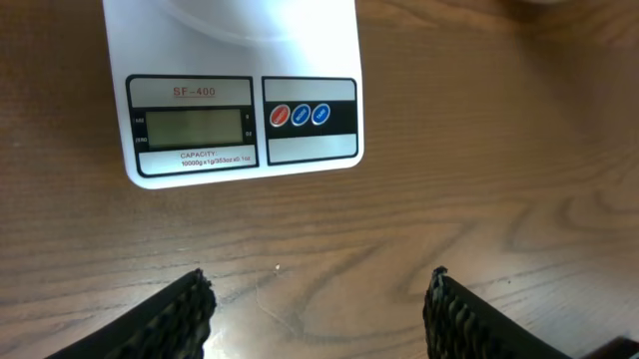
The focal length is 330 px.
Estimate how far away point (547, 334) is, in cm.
35.7
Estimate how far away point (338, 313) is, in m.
0.246
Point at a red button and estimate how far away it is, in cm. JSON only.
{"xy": [281, 114], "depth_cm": 20.7}
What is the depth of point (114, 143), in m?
0.184
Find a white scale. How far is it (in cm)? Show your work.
Location: (236, 70)
Endpoints: (115, 96), (360, 71)
Span in pixels = √((360 - 115)² + (96 - 71)²) = 246 px
Actual span ≈ 15.1 cm
Distance = focal length × actual span / span in pixels = 330 × 15.1 / 246 = 20.3 cm
